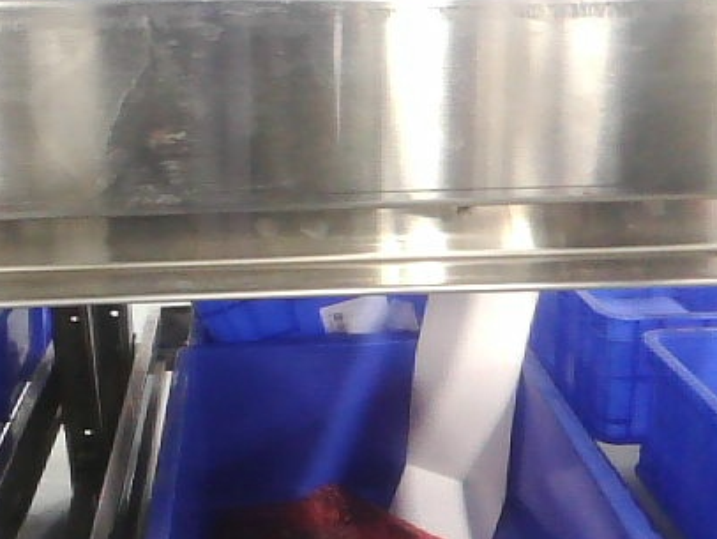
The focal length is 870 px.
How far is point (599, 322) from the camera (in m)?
1.000
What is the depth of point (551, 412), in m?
0.765
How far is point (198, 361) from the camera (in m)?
0.891
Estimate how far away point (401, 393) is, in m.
0.893
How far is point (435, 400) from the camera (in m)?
0.882
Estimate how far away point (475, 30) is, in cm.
26.9
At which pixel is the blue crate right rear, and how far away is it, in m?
(596, 341), 1.013 m
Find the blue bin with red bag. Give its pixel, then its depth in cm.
(241, 419), 90.7 cm
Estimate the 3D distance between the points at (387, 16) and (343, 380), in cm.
67.6
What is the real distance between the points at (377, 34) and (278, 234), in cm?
8.5
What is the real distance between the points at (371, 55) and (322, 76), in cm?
1.7
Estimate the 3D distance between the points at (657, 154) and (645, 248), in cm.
5.4
